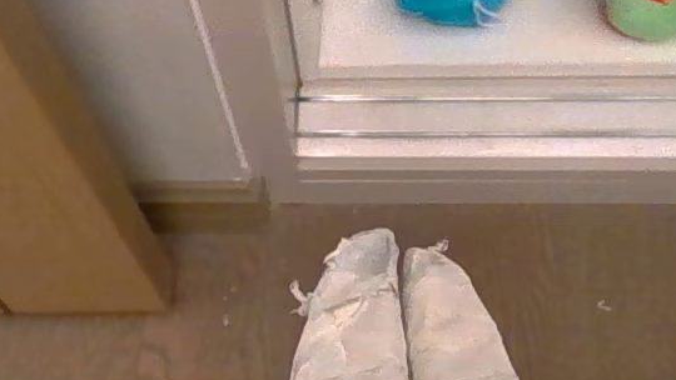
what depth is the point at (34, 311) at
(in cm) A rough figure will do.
80
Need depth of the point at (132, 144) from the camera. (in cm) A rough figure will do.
75
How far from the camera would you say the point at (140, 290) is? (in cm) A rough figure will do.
75
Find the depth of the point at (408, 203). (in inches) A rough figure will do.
34
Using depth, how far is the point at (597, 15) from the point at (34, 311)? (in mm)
650
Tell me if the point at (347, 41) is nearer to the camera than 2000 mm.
yes
